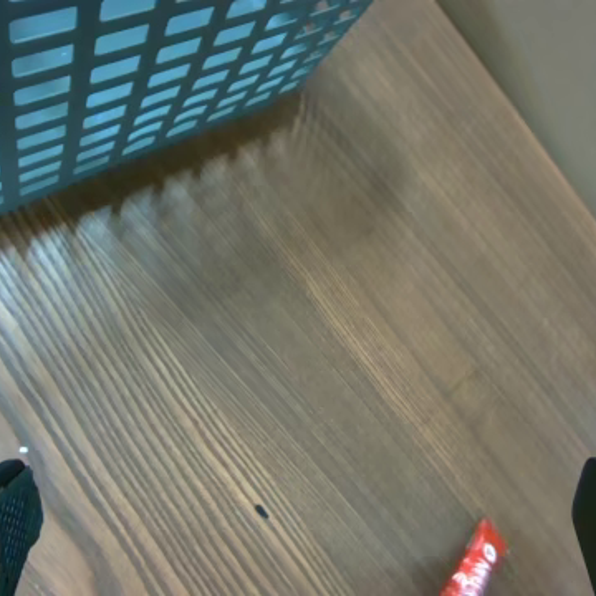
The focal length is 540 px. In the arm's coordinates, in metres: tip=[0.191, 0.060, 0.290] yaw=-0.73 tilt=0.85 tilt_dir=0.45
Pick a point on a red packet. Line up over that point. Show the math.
Red packet: pixel (484, 552)
Where the gripper would land: (125, 472)
Offset right in the image ≈ 0.295 m
Offset up in the image ≈ -0.061 m
Image right, in the arm's axes = (cos(yaw), sin(yaw)) = (cos(-0.73), sin(-0.73)) = (0.745, -0.667)
Image up, in the arm's axes = (-sin(yaw), cos(yaw)) = (0.667, 0.745)
Move = offset right * image right + offset up * image up = 0.295 * (0.745, -0.667) + (-0.061) * (0.667, 0.745) = (0.179, -0.242) m
Target = tip + move = (0.191, 0.060) + (0.179, -0.242) = (0.370, -0.182) m
Length of the move = sqrt(0.179^2 + (-0.242)^2) = 0.301 m
Lined up before moving (within 0.02 m)? 0.301 >= 0.02, so no
